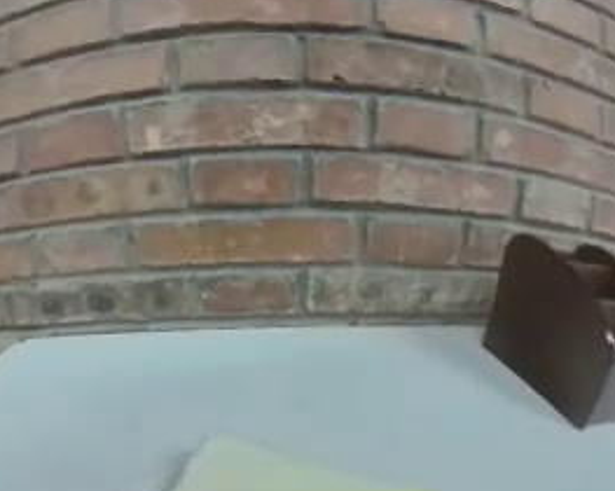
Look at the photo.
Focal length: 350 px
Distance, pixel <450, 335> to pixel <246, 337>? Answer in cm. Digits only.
22.5

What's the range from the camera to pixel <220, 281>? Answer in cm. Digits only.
36.6

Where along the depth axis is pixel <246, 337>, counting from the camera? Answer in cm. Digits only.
35.6

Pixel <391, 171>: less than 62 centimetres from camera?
yes

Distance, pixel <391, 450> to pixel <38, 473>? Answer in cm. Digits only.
23.2

